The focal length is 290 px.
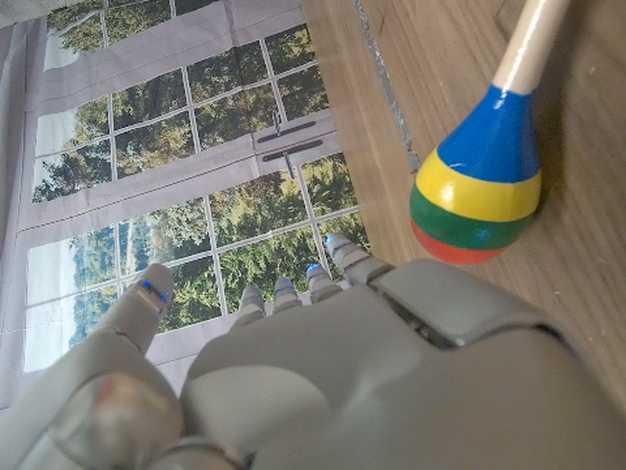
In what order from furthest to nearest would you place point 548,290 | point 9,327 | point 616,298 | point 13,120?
point 13,120 > point 9,327 > point 548,290 > point 616,298

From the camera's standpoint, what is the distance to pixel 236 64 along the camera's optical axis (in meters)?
0.674

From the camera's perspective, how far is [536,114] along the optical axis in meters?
0.157

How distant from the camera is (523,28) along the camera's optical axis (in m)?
0.126

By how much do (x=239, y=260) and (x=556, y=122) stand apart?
18.57 inches

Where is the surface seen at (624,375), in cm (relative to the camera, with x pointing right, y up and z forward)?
(13.4, -5.7, 14.6)

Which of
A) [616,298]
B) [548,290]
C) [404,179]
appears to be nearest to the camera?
[616,298]

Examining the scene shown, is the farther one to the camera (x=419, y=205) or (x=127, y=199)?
(x=127, y=199)

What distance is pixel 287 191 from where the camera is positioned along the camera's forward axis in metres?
0.577

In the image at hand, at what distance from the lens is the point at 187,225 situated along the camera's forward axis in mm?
560

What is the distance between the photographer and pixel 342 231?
554 mm

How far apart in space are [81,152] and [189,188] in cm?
30.0

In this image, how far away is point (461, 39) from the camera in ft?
0.649

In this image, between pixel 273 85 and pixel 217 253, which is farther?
pixel 273 85

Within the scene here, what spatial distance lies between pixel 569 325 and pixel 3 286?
2.781 feet

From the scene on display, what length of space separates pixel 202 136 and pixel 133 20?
0.419 m

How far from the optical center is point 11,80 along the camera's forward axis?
0.691m

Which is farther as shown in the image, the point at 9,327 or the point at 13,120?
the point at 13,120

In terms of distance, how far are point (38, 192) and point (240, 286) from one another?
525mm

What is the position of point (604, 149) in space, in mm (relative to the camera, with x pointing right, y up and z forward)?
(113, 31, 132)

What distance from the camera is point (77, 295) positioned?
1.695 ft

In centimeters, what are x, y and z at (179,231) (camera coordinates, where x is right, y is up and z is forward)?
(-27.0, 0.6, 55.6)

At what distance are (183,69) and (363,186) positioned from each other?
524mm
